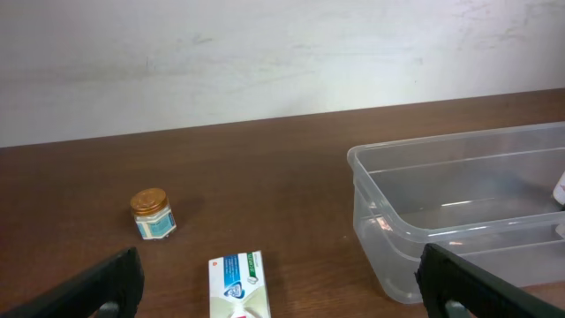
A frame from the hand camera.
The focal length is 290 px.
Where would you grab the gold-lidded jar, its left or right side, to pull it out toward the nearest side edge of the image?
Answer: left
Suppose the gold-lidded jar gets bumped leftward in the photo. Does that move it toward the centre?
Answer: no
